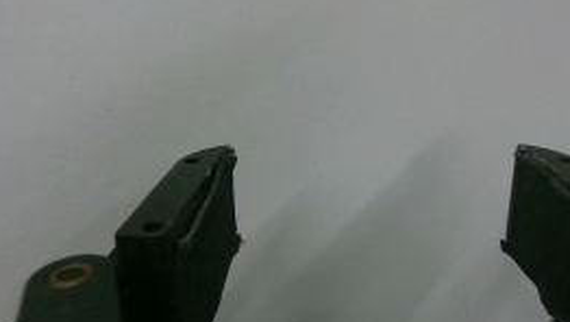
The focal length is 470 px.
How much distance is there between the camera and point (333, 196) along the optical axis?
0.164 metres

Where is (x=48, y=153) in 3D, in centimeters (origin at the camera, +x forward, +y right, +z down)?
(16.3, -7.7, -0.3)

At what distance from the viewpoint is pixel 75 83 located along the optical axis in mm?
170

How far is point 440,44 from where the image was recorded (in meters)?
0.180

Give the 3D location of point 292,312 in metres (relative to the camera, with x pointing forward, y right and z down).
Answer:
(0.154, 0.003, 0.049)

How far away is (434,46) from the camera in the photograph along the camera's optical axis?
17.9 centimetres

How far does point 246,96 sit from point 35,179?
2.87 inches

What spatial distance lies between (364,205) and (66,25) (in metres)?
0.124

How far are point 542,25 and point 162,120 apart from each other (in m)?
0.156

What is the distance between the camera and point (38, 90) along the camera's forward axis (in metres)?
0.169

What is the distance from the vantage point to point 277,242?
15.9 centimetres

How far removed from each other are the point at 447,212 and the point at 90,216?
119mm

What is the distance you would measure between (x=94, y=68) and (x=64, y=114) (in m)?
0.019

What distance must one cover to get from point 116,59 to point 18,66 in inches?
1.27

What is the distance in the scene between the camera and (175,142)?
0.166 meters

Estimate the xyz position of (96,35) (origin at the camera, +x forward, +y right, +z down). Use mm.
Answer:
(175, -67, -45)

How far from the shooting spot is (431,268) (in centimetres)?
15.9

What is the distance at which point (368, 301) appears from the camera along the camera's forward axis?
15.6 centimetres
